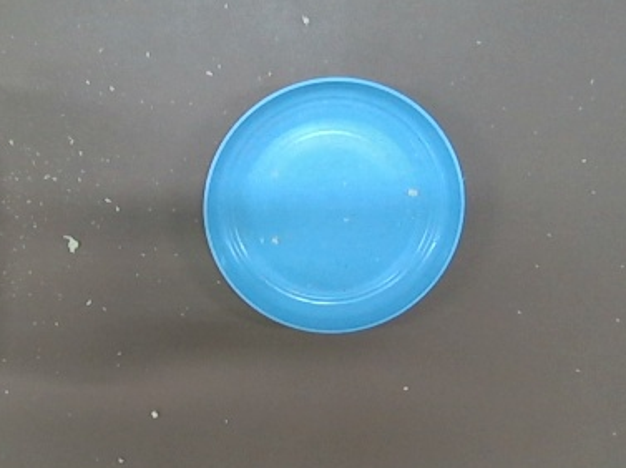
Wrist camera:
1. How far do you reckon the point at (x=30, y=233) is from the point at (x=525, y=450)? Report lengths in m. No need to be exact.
0.47
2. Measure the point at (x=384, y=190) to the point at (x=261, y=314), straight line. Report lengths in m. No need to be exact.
0.14
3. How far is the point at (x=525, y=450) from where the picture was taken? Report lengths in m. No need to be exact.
0.58
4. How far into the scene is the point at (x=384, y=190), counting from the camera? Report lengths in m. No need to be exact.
0.52
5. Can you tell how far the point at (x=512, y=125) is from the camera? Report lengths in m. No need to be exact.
0.52
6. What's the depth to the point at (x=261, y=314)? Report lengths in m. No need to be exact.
0.54
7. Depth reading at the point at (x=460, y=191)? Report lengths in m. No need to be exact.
0.50
